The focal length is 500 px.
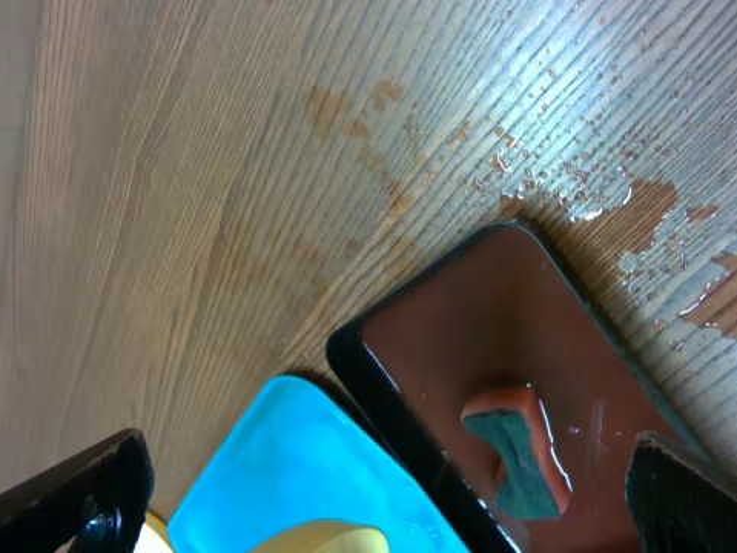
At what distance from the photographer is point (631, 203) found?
0.279m

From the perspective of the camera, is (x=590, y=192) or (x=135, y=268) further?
(x=135, y=268)

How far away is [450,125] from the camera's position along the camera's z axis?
1.036 ft

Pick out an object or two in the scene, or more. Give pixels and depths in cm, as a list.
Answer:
- dark tray [515,323]: 33.5 cm
- sponge [522,453]: 33.7 cm

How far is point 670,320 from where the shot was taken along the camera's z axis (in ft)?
0.950

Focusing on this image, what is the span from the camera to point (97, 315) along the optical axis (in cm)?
59.2

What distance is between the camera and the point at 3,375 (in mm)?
777

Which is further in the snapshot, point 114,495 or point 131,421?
point 131,421

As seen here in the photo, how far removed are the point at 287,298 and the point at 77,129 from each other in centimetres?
27.9

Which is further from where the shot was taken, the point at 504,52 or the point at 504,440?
the point at 504,440

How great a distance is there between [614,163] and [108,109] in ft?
1.425

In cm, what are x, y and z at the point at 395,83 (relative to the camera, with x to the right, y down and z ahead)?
(1.8, -12.6, 32.5)

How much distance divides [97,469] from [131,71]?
1.450ft

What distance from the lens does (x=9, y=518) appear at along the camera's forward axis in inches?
2.52

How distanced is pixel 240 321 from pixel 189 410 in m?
0.163

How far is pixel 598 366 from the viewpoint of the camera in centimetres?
31.7

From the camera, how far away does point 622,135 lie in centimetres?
27.0

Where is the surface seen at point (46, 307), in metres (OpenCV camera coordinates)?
(-0.408, 0.040, 0.644)
